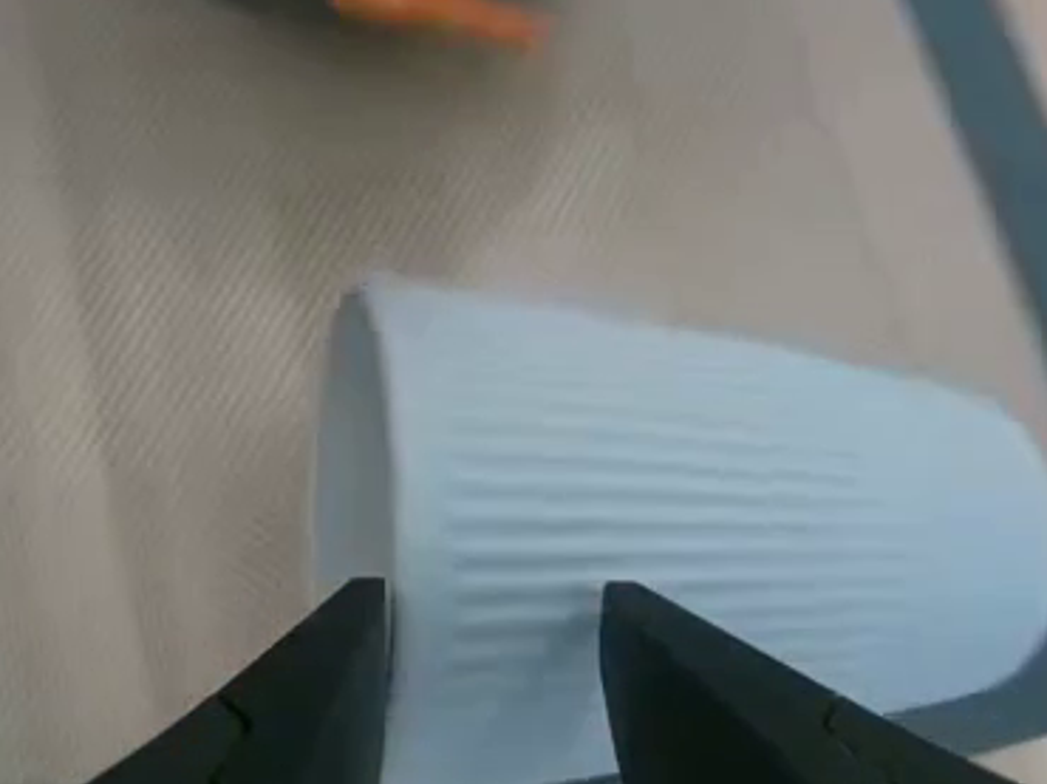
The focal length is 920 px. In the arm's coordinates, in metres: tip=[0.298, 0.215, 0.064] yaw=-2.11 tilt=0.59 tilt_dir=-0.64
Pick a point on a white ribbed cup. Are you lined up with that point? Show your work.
White ribbed cup: pixel (567, 451)
Going straight down, the gripper lands at: (500, 619)
Error right in the image ≈ 0.009 m
Error up in the image ≈ 0.022 m
Image right, in the arm's axes = (cos(yaw), sin(yaw)) = (cos(-2.11), sin(-2.11)) = (-0.513, -0.858)
Image up, in the arm's axes = (-sin(yaw), cos(yaw)) = (0.858, -0.513)
Move = error right × image right + error up × image up = 0.009 × (-0.513, -0.858) + 0.022 × (0.858, -0.513) = (0.014, -0.019) m
Goal = tip + move = (0.298, 0.215) + (0.014, -0.019) = (0.312, 0.196) m
Distance to move = √(0.014² + (-0.019)²) = 0.024 m
Lined up (within 0.02 m)? 0.024 ≥ 0.02, so no
